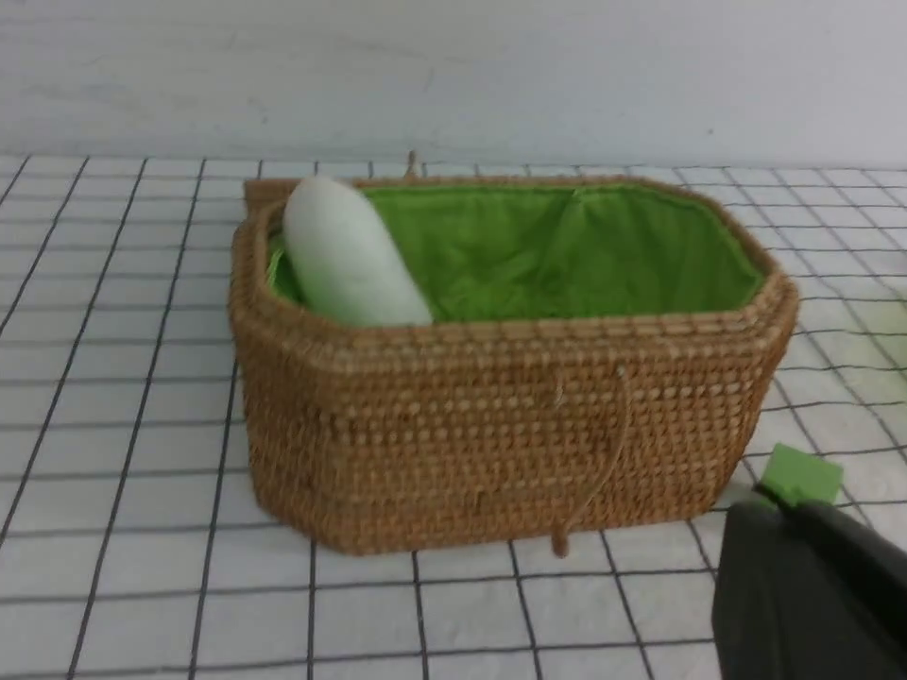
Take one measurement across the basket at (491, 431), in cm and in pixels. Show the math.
Real size ≈ 24.5 cm
Edges: (240, 365), (776, 365)
Size in pixels = 776 - 240 = 536 px
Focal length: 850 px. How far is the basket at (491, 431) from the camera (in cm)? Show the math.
Distance = focal length × real size / size in pixels = 850 × 24.5 / 536 = 38.9 cm
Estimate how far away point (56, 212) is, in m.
0.682
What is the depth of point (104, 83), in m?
0.745
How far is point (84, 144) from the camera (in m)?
0.772
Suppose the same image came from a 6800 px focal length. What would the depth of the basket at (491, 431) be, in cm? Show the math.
Distance = focal length × real size / size in pixels = 6800 × 24.5 / 536 = 310.8 cm
